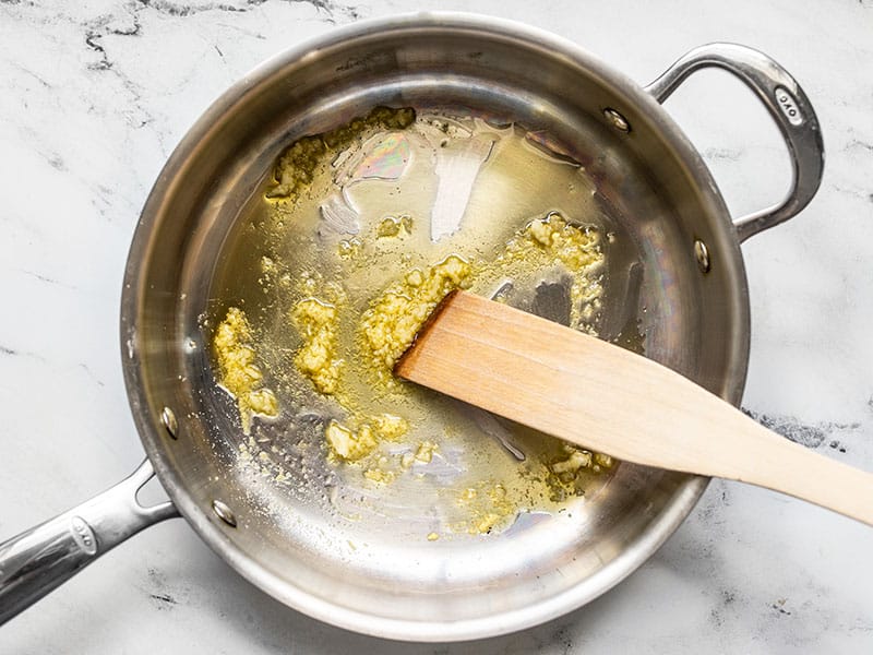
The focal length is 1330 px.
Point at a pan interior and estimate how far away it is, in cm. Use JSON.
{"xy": [288, 461], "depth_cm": 59.1}
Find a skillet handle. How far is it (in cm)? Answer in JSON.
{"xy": [778, 108], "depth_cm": 53.0}
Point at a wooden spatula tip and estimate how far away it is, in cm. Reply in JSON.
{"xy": [421, 336], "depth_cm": 57.4}
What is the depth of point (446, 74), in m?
0.60
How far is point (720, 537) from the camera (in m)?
0.58
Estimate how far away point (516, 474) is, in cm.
58.8
